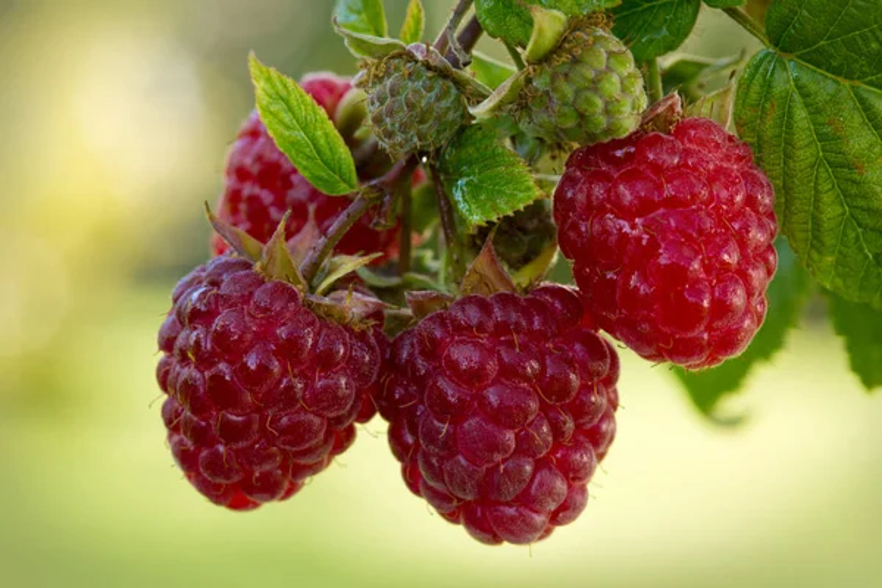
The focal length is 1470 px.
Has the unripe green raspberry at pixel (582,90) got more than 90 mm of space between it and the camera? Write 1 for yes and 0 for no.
1

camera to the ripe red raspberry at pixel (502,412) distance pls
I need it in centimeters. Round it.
Approximately 13 cm.

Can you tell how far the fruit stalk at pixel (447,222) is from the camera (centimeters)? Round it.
Roughly 14 cm from the viewpoint.

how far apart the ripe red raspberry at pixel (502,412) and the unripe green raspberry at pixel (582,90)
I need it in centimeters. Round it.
I'd say 3 cm.

